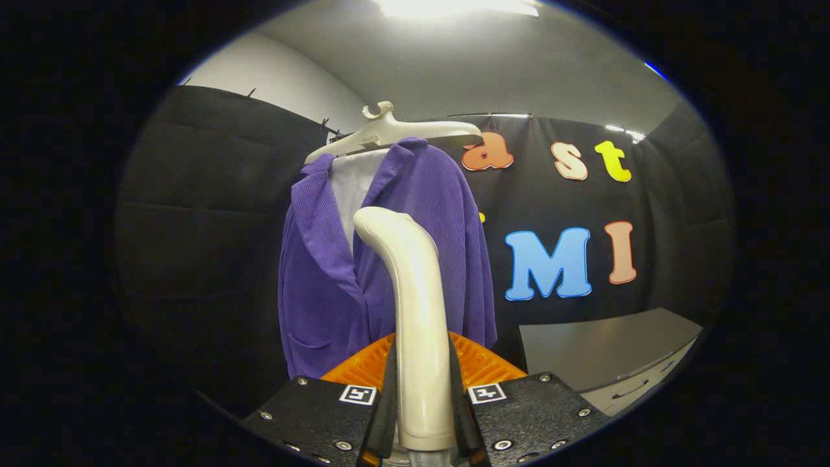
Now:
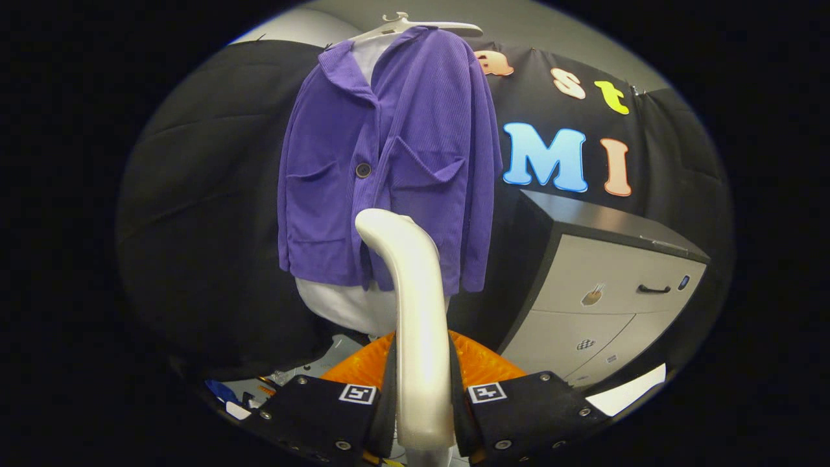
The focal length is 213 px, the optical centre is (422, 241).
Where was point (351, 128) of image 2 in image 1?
[341, 313]
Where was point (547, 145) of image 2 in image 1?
[550, 253]
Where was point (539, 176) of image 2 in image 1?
[542, 289]
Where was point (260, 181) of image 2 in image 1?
[262, 288]
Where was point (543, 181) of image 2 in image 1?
[546, 293]
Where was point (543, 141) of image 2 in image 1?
[545, 250]
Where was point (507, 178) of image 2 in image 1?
[509, 295]
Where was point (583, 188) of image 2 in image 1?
[587, 290]
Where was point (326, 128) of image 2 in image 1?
[316, 304]
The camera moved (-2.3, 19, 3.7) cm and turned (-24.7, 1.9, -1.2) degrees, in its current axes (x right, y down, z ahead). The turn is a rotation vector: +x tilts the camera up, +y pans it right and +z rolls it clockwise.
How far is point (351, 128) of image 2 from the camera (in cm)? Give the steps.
Same point in image 1: (341, 313)
Lens distortion: too large to triangulate
Depth by eye ≈ 26.2 cm
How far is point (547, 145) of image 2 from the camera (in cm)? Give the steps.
Same point in image 1: (550, 253)
Lens distortion: too large to triangulate
Depth by eye ≈ 65.9 cm
